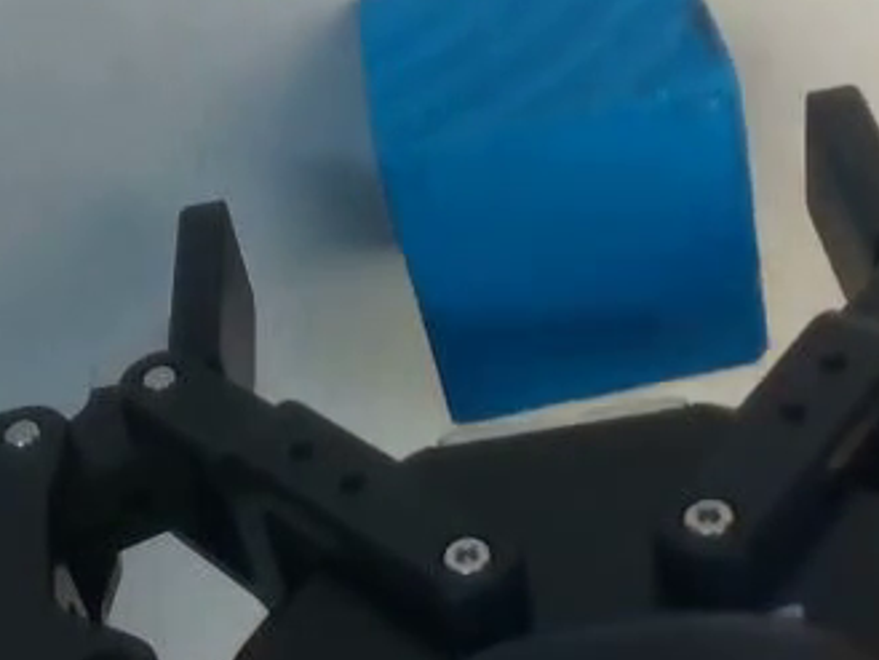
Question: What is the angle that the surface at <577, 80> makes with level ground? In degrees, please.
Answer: 90°.

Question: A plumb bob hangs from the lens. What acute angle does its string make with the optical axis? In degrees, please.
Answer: 38°.

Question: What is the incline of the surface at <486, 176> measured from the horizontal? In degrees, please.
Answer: 4°.

